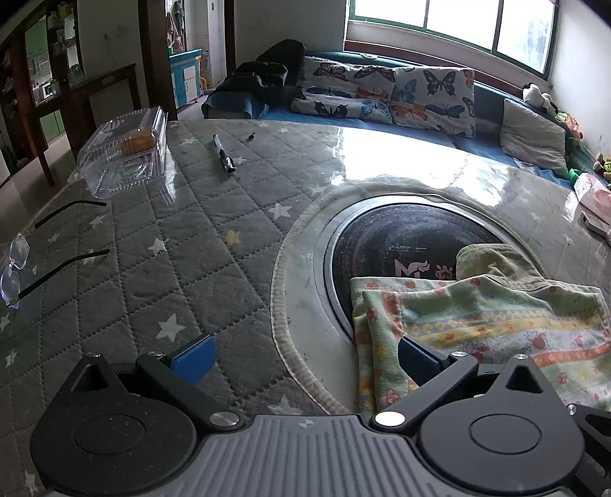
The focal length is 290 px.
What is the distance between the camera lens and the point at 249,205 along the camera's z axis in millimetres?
301

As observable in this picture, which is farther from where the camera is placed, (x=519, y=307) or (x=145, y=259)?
(x=145, y=259)

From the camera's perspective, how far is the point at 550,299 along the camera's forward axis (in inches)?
8.11

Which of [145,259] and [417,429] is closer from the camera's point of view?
[417,429]

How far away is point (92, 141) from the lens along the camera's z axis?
290mm

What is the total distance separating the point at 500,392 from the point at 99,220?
396 millimetres

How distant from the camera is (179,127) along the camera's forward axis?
0.482 meters

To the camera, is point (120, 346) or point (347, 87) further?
point (347, 87)

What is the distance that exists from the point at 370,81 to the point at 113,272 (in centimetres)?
174.8

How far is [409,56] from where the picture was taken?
62.52 inches

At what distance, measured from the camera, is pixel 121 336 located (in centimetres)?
18.6

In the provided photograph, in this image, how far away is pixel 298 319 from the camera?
0.210 meters

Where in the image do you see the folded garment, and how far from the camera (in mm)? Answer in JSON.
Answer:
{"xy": [477, 325], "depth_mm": 185}

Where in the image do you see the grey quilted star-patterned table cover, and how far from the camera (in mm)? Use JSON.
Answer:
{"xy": [199, 245], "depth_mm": 256}

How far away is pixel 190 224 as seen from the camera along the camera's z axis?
10.89 inches

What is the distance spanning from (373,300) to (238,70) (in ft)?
5.024

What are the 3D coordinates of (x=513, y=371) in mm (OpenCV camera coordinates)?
(69, 34, 72)

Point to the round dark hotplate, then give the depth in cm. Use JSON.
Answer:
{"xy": [405, 245], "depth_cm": 27.2}

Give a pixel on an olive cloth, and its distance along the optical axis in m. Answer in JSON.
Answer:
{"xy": [493, 264], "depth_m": 0.239}

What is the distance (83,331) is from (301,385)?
0.190m

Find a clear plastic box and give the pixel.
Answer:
[126, 153]

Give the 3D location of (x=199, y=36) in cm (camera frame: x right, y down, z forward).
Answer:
(-150.2, -322.4, 272.8)

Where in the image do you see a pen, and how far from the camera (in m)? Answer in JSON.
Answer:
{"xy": [225, 158], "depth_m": 0.354}
